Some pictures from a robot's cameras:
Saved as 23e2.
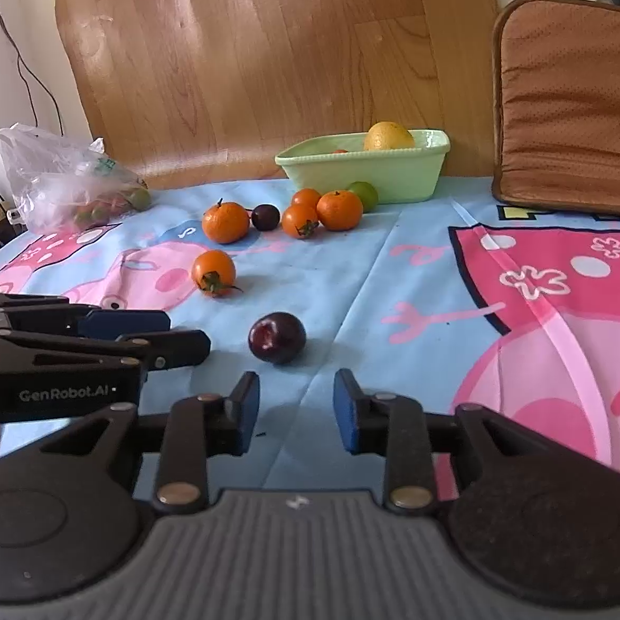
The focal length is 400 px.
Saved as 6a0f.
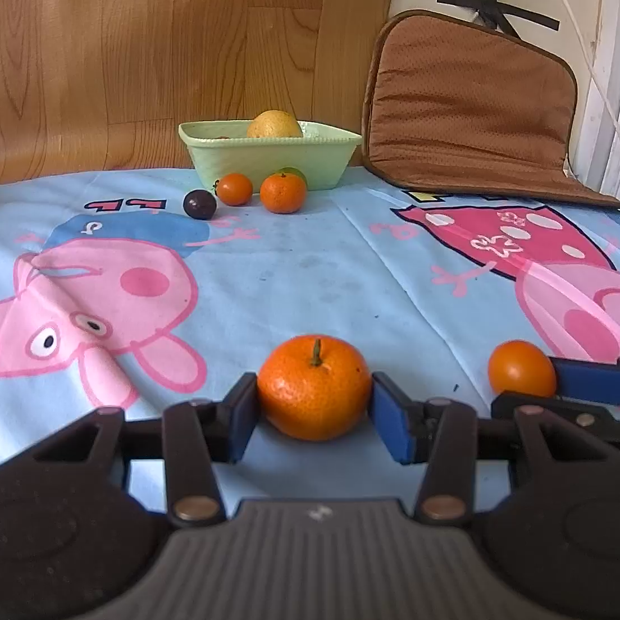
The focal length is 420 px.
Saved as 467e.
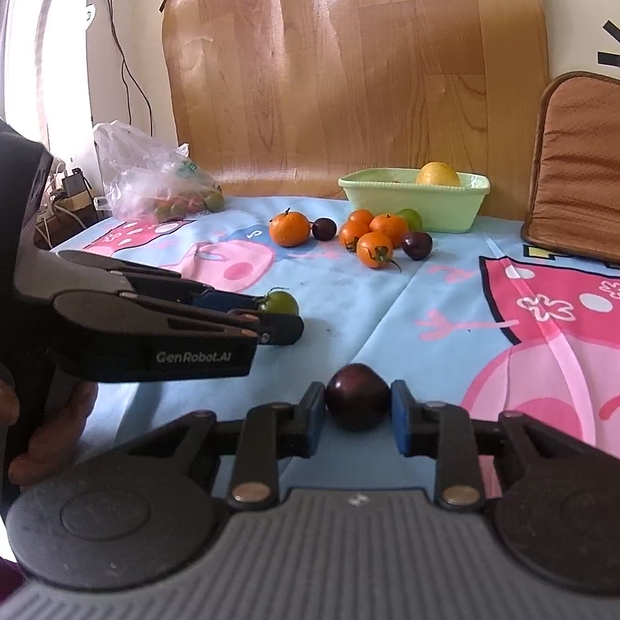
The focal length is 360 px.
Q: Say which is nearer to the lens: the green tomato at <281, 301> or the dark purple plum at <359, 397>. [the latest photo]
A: the dark purple plum
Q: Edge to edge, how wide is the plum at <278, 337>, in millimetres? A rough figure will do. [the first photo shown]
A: approximately 27mm
